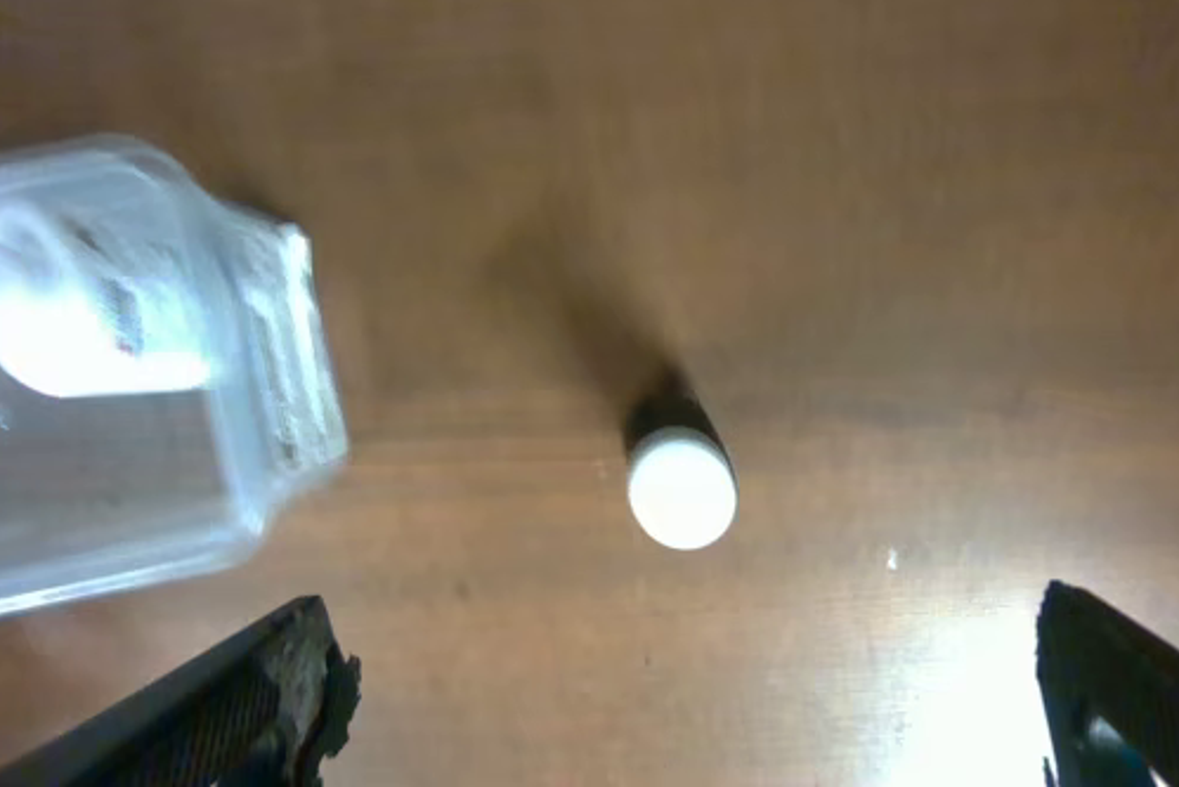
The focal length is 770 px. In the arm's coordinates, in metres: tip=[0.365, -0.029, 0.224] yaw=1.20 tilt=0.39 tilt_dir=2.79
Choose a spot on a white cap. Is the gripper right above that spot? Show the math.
White cap: at (681, 483)
Going straight down, the gripper lands at: (661, 454)
Gap right in the picture ≈ 0.005 m
Gap up in the picture ≈ -0.008 m
Picture right, in the arm's axes = (cos(yaw), sin(yaw)) = (cos(1.20), sin(1.20)) = (0.362, 0.932)
Picture up, in the arm's axes = (-sin(yaw), cos(yaw)) = (-0.932, 0.362)
Move = gap right × picture right + gap up × picture up = 0.005 × (0.362, 0.932) + (-0.008) × (-0.932, 0.362) = (0.009, 0.002) m
Target = tip + move = (0.365, -0.029) + (0.009, 0.002) = (0.374, -0.027) m
Length of the move = √(0.009² + 0.002²) = 0.009 m
Lined up (within 0.02 m)? 0.009 < 0.02, so yes
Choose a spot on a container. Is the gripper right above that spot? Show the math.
Container: at (126, 421)
Going straight down, the gripper lands at: (661, 454)
Gap right in the picture ≈ -0.236 m
Gap up in the picture ≈ -0.005 m, after correcting for the viewing angle (in raw pixels, the point is above the landing spot)
Picture right, in the arm's axes = (cos(yaw), sin(yaw)) = (cos(1.20), sin(1.20)) = (0.362, 0.932)
Picture up, in the arm's axes = (-sin(yaw), cos(yaw)) = (-0.932, 0.362)
Move = gap right × picture right + gap up × picture up = -0.236 × (0.362, 0.932) + (-0.005) × (-0.932, 0.362) = (-0.081, -0.222) m
Target = tip + move = (0.365, -0.029) + (-0.081, -0.222) = (0.284, -0.251) m
Length of the move = √((-0.081)² + (-0.222)²) = 0.236 m
Lined up (within 0.02 m)? 0.236 ≥ 0.02, so no
